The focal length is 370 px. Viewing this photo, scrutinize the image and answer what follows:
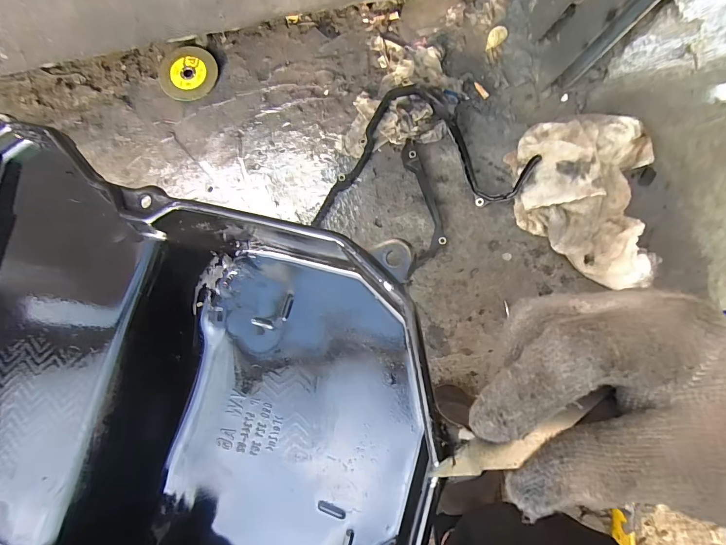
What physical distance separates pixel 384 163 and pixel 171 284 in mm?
420

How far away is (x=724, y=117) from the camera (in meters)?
0.555

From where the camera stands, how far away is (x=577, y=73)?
54.1 cm

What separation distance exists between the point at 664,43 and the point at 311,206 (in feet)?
1.725

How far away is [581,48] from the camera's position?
488 mm

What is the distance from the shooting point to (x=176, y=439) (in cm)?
21.6

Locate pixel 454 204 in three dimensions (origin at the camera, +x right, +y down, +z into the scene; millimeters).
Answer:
(138, -103, 552)

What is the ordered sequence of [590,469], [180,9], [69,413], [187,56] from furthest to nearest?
1. [187,56]
2. [180,9]
3. [69,413]
4. [590,469]

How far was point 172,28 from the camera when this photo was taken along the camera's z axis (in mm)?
522

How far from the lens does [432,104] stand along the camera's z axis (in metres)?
0.567

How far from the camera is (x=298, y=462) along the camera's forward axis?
0.209m

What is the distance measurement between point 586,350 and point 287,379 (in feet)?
0.515

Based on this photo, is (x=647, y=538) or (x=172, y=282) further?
(x=647, y=538)

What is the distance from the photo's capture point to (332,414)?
8.38 inches

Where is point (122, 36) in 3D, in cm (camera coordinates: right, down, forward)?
(-33.6, -33.0, 51.1)

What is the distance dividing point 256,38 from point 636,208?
2.245 feet

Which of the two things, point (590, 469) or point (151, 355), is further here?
point (151, 355)

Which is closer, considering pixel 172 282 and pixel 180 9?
pixel 172 282

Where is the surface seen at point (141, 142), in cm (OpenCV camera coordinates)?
(-36.5, -21.5, 60.3)

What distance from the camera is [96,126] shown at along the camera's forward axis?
61.9 centimetres

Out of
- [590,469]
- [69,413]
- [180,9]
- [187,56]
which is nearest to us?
[590,469]

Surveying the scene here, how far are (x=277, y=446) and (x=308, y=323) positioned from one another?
0.238 ft

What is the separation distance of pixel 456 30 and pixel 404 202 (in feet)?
1.051
